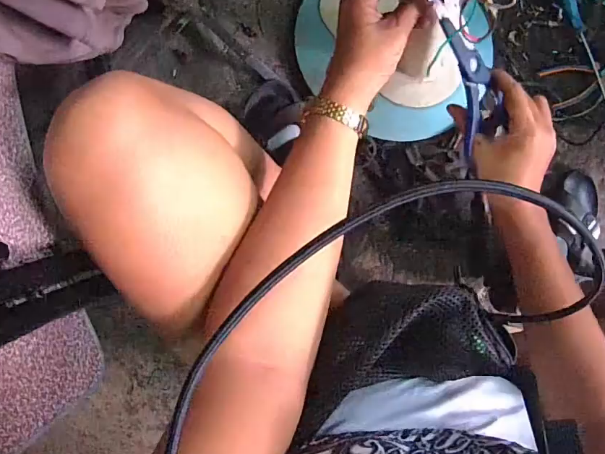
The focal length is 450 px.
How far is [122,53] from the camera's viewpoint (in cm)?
69.1

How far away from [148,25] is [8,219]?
1.550 feet

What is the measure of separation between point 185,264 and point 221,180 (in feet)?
0.22

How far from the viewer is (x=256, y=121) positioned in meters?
0.69

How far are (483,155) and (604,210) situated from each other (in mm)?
454

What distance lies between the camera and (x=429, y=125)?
0.62 m

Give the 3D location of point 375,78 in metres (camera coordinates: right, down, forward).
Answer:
(0.058, -0.118, 0.341)

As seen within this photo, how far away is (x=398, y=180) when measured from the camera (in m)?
0.65

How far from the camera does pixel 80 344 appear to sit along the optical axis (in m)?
0.39

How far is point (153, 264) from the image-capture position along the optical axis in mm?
297

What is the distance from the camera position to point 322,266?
326mm

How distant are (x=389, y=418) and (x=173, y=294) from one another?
180 millimetres

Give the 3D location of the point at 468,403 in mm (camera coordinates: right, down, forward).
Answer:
(127, 141, 314)

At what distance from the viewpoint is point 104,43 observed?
17.63 inches

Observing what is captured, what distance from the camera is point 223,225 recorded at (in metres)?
0.32

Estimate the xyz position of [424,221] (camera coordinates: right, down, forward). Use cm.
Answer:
(19.1, -0.7, 68.2)
